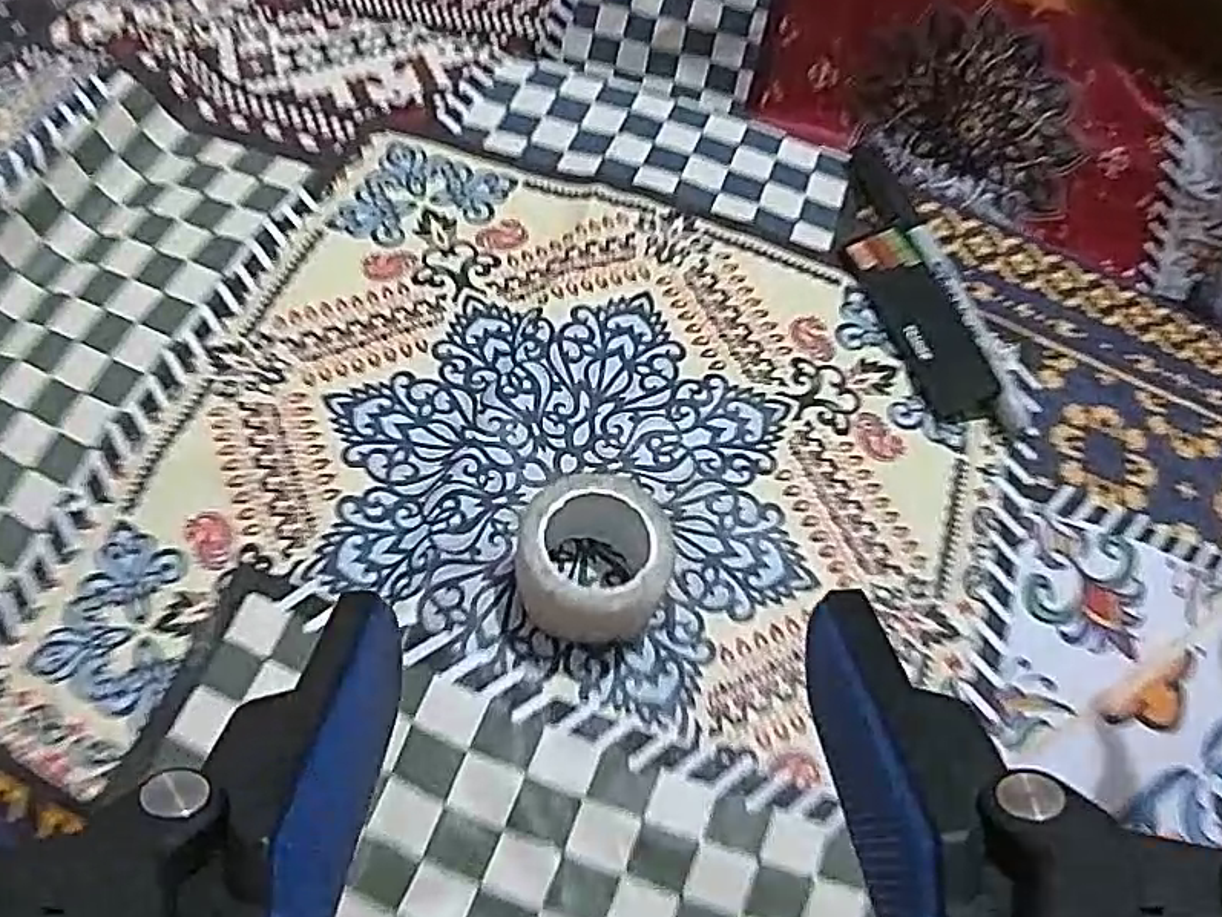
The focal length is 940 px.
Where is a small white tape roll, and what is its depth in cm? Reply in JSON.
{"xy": [607, 512], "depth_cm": 22.6}
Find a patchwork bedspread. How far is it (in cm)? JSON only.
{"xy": [164, 264], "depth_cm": 28.5}
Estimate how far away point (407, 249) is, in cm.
30.2
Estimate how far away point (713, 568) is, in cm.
24.5
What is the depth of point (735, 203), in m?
0.33
